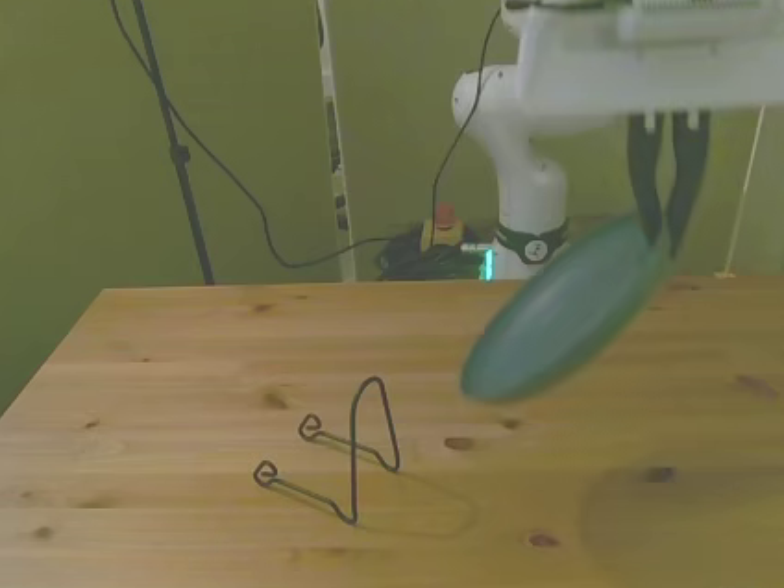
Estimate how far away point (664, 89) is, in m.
0.45
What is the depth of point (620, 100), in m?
0.46
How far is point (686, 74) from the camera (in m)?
0.45
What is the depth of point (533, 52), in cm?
45.0
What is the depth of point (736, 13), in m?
0.43
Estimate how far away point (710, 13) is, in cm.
43.4
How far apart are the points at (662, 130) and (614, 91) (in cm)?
4.2
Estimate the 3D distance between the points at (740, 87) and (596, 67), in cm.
8.9
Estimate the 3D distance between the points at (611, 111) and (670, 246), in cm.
10.1
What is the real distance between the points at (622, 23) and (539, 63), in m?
0.06
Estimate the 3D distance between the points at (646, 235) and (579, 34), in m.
0.14
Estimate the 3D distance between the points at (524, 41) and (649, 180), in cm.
12.2
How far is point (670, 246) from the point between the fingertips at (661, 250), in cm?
1.3
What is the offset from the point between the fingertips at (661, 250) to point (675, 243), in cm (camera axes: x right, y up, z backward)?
0.6, 0.3, 1.4
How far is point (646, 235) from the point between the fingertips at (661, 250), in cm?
2.0
